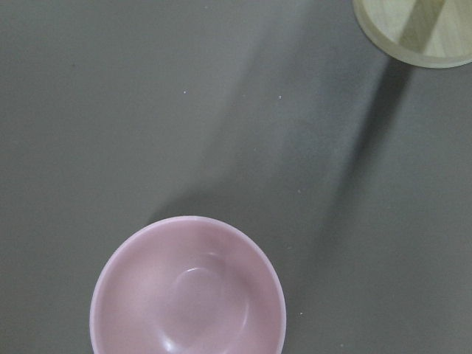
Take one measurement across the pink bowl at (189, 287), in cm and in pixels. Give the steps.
Physical size ≈ 12.8 cm
Edge pixels: (96, 285), (279, 285)
Size in pixels = 279 - 96 = 183 px
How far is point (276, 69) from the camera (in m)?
0.327
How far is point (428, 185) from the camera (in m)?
0.296
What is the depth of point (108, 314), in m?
0.247
